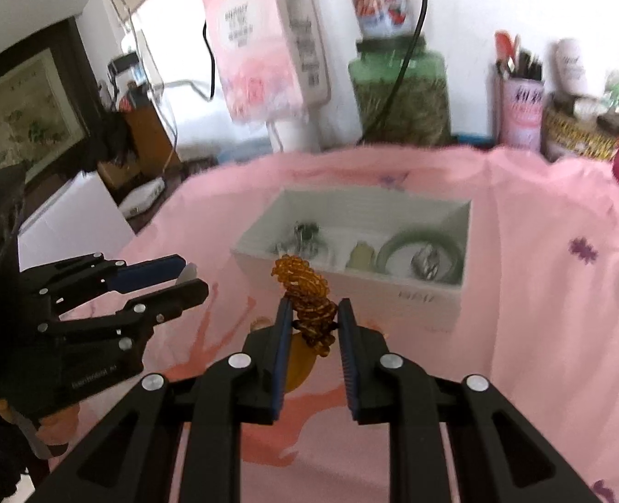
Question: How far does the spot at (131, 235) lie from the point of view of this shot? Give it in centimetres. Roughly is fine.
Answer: 39 centimetres

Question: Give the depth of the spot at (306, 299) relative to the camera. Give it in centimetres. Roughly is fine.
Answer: 13 centimetres

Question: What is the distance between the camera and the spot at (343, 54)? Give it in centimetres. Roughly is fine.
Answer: 34 centimetres

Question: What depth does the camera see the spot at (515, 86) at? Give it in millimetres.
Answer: 210 millimetres

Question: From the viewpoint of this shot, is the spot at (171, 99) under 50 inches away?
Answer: yes

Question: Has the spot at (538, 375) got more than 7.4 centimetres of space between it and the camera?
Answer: yes

